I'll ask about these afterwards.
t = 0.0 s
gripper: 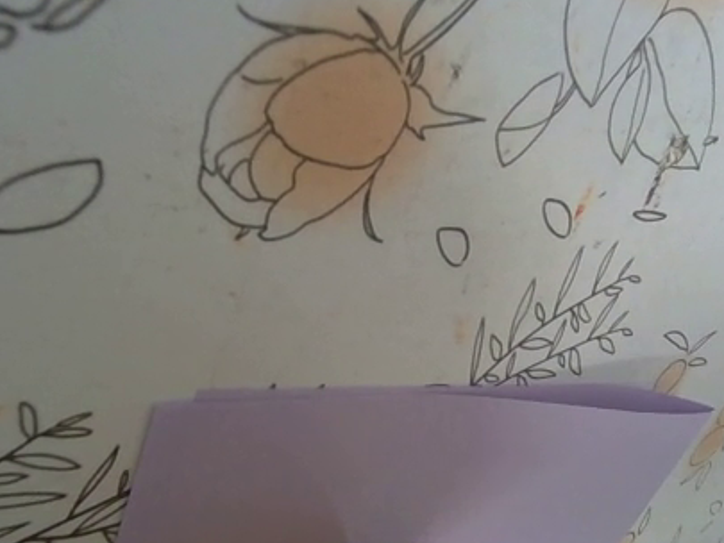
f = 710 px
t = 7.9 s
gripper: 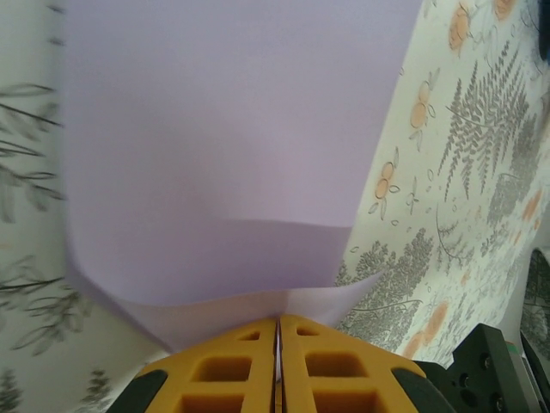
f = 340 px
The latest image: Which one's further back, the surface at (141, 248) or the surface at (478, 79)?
the surface at (478, 79)

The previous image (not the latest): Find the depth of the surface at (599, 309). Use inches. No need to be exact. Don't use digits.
four inches

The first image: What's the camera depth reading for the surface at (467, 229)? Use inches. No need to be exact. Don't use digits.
three inches

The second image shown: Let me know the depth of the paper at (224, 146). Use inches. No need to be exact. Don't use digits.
three inches

